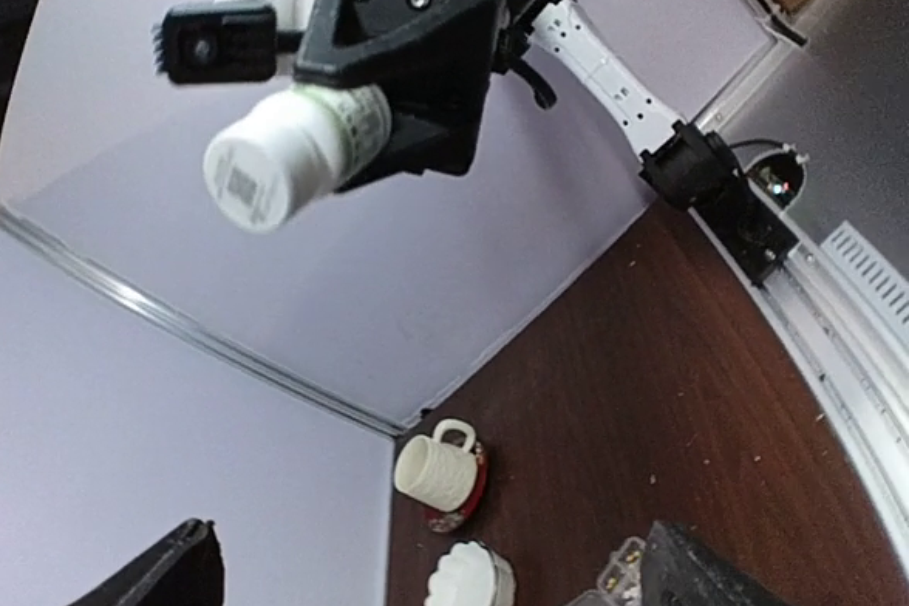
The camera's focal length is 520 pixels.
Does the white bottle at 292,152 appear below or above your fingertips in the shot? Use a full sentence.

The white bottle at 292,152 appears above the fingertips in the shot.

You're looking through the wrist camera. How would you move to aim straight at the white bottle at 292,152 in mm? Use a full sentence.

You point straight at the white bottle at 292,152 after moving 30 millimetres to the left and 70 millimetres up.

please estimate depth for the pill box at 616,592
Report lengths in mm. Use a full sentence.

The distance between the lens and the pill box at 616,592 is 78 millimetres.

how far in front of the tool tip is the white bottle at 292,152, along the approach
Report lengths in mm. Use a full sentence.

Counting only the direction the gripper points, the white bottle at 292,152 is ahead of the jaw tips by 43 millimetres.

